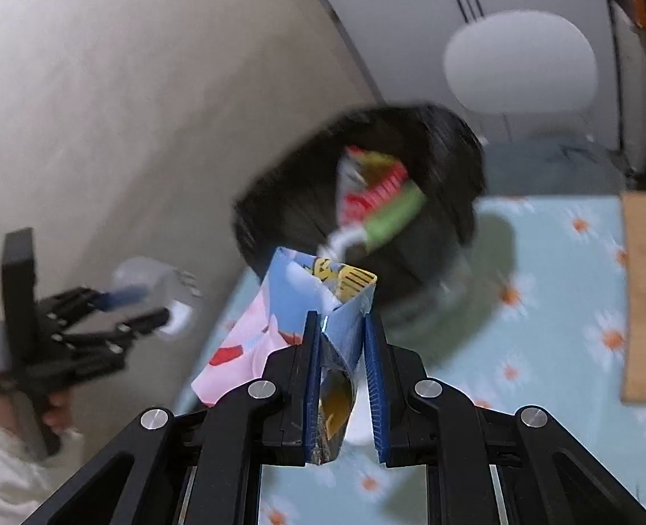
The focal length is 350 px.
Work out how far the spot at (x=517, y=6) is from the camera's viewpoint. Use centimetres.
The spot at (x=517, y=6) sits about 78.8 centimetres away.

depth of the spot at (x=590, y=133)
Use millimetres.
Approximately 698 millimetres.

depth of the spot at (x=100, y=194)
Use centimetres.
45.6 centimetres, roughly.

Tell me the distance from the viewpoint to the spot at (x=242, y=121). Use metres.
Somewhere near 0.650 metres.

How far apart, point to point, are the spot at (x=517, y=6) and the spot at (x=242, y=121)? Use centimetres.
Approximately 98.1 centimetres.

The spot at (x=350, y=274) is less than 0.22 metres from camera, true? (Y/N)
Y

